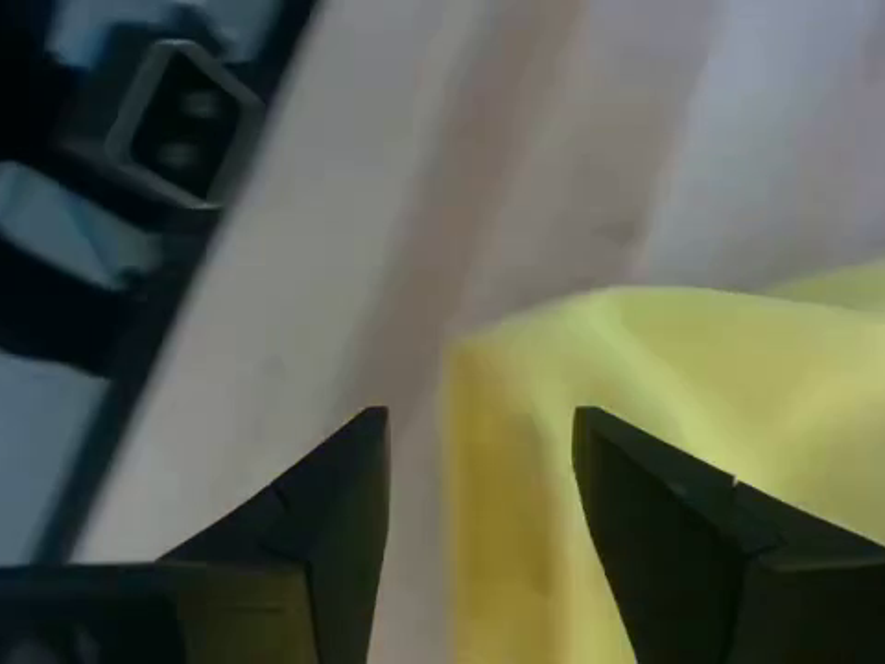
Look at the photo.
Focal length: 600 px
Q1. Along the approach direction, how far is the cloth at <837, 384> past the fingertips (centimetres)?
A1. 4.1cm

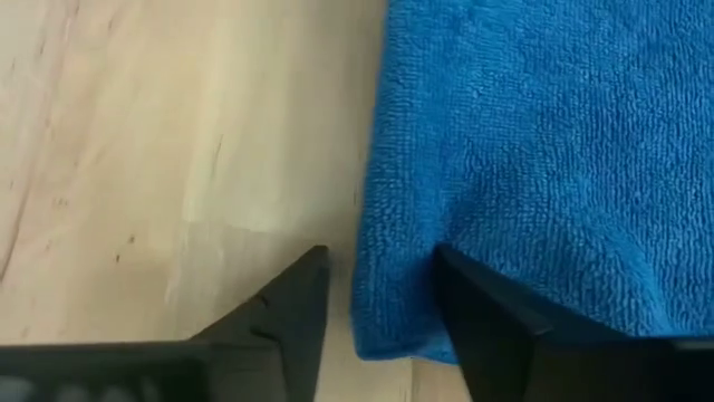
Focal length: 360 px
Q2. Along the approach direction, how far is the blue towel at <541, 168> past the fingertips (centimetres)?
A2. 0.6cm

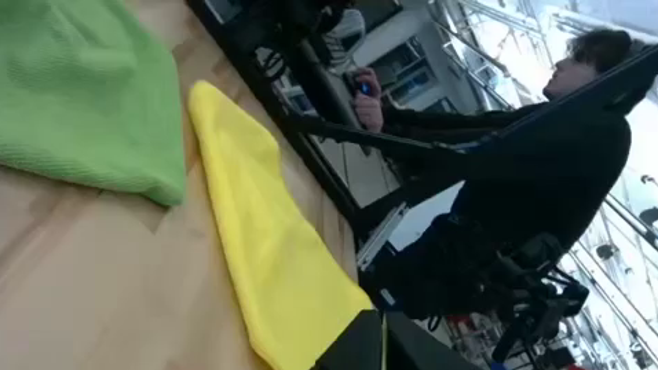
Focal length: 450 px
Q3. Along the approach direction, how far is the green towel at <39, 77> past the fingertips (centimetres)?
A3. 13.8cm

